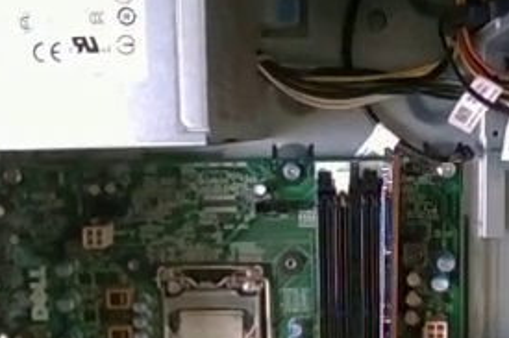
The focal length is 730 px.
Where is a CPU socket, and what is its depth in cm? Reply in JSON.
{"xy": [217, 327], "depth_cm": 34.6}
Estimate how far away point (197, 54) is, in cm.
19.7
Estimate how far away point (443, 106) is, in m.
0.351
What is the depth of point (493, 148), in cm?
34.2
